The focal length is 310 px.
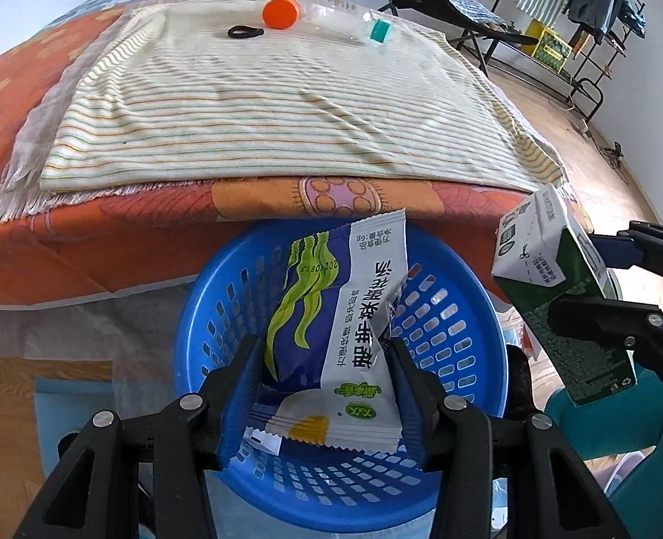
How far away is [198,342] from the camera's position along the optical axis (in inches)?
7.59

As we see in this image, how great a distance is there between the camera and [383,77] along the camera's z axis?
279 millimetres

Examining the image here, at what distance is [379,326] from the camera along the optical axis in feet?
0.342

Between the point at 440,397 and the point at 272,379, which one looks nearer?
the point at 440,397

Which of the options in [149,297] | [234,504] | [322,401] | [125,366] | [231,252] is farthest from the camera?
[149,297]

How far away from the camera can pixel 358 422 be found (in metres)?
0.089

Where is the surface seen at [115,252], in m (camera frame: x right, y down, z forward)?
(-0.171, -0.013, 0.199)

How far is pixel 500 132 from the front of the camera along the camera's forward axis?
0.981ft

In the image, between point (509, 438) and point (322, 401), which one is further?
point (322, 401)

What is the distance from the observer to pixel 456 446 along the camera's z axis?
0.198 feet

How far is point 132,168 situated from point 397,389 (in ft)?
0.620

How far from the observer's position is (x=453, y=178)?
0.739 feet

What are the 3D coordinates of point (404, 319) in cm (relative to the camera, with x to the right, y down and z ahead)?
(8.2, 5.6, 33.7)

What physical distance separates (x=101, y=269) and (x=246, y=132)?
17.8 centimetres

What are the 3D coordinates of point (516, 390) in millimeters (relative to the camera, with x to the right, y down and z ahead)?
(313, 205, 421)

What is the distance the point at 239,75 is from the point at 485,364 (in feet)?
1.073

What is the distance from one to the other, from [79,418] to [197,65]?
494 mm

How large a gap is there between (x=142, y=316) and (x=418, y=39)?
639 mm

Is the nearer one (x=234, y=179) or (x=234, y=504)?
(x=234, y=179)

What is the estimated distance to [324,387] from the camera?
3.89 inches

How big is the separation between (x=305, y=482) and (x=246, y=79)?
0.354 meters

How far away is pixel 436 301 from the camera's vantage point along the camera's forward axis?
0.286 meters

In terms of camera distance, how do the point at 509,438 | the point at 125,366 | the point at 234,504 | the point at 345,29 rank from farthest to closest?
the point at 125,366
the point at 345,29
the point at 234,504
the point at 509,438
